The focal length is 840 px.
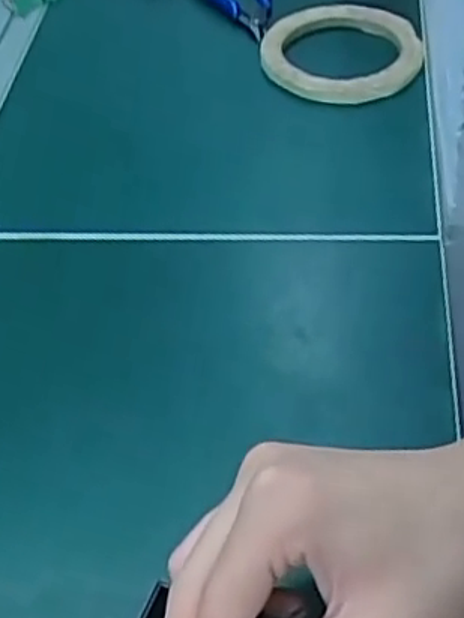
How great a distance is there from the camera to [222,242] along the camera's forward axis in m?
0.497

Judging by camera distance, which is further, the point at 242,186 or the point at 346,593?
the point at 242,186

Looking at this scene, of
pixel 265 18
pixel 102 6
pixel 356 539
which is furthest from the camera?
pixel 102 6

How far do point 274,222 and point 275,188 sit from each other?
0.024 metres

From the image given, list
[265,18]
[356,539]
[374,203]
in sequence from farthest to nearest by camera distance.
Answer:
[265,18], [374,203], [356,539]

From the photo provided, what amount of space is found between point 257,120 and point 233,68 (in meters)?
0.058

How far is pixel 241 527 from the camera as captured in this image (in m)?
0.275

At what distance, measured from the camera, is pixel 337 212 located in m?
0.570

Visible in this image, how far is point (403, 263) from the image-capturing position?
494 millimetres

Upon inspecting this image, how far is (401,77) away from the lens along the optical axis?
569 mm

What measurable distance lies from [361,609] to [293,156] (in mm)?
369

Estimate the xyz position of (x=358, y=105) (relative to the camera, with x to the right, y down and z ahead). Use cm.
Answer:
(8.5, -13.7, 56.3)

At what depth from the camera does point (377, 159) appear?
555mm

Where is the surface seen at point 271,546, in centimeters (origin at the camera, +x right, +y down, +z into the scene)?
(1.2, 7.5, 26.9)

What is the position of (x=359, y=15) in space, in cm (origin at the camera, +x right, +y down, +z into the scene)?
(9.5, -21.9, 61.9)

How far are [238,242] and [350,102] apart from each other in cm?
14.3

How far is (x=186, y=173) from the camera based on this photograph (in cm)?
65.3

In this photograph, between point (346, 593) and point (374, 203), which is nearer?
point (346, 593)

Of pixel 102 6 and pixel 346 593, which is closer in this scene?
pixel 346 593

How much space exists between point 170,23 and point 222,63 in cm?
7.8

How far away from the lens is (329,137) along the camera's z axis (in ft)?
1.850

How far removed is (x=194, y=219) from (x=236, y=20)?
159mm

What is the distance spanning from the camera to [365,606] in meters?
0.274
